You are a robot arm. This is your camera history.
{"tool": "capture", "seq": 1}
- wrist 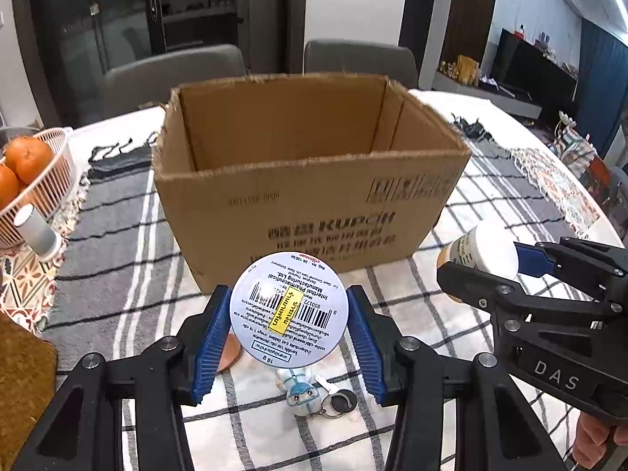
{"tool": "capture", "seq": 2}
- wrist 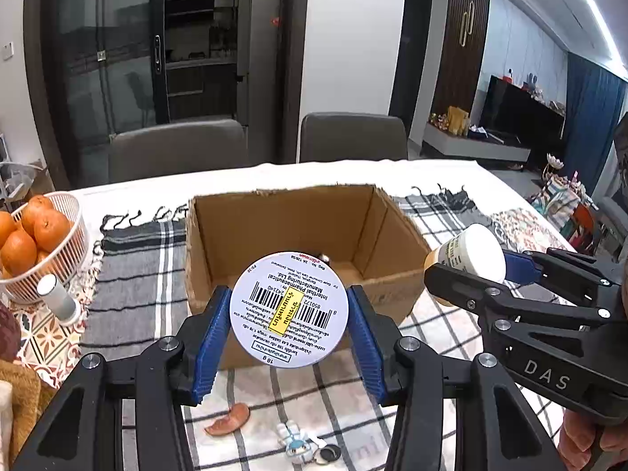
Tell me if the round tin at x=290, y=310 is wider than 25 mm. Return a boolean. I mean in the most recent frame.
True

